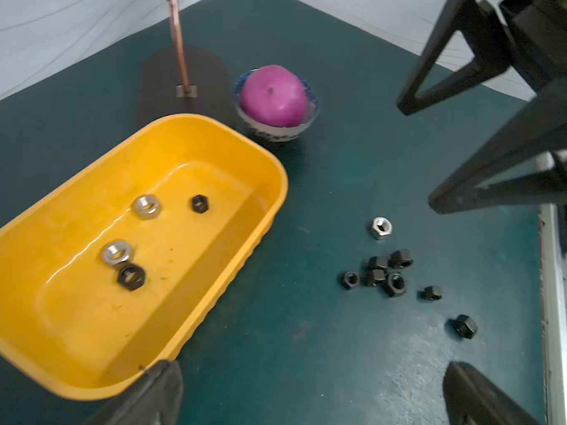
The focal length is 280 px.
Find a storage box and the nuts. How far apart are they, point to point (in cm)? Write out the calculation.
Storage box: at (88, 314), depth: about 25.0 cm
Nuts: at (124, 248), depth: about 27.9 cm
Difference in the image plane: about 5.4 cm
Depth difference = 27.9 - 25.0 = 2.9 cm
Total distance = sqrt(difference in the image plane^2 + depth difference^2) = sqrt(5.4^2 + 2.9^2) = 6.1 cm
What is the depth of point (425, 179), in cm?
42.4
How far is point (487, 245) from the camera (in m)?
0.381
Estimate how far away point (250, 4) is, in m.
0.589
